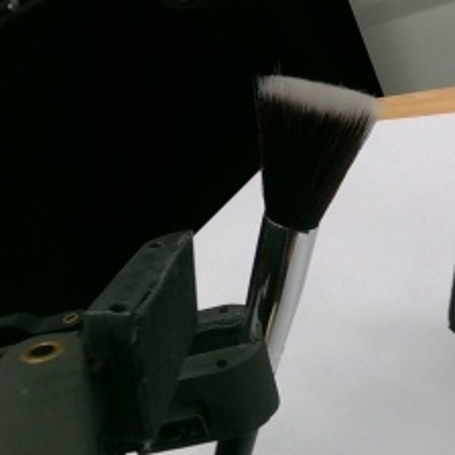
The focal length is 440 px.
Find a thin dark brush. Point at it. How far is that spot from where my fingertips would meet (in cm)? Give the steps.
Where the fingertips would meet: at (320, 259), depth ~ 11.2 cm
Thin dark brush: at (313, 116), depth ~ 9.1 cm
Forward = object depth - fingertip depth = 9.1 - 11.2 = -2.1 cm
Right of the fingertips ~ -0.3 cm
Down from the fingertips ~ -3.0 cm
Distance = sqrt(forward**2 + right**2 + down**2) = sqrt((-2.1)**2 + (-0.3)**2 + (-3.0)**2) = 3.7 cm
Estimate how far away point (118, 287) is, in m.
0.078
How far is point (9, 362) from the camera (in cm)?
6.6
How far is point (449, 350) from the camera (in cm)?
25.3
